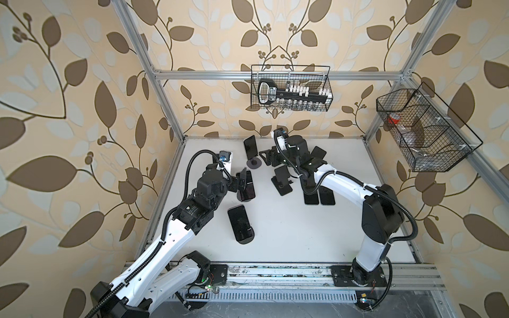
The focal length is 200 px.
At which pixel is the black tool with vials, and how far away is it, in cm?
(294, 96), 85.6 cm
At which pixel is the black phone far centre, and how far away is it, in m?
(250, 140), 0.976 m
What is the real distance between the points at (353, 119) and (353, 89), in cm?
20.8
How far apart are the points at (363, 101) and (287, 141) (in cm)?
64.7
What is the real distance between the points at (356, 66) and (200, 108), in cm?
82.9
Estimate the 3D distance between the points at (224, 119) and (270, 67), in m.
0.41
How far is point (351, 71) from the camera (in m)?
0.93
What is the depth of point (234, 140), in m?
1.23
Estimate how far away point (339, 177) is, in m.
0.57
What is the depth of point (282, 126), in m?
1.23
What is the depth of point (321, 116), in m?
1.14
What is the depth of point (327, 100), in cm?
86.2
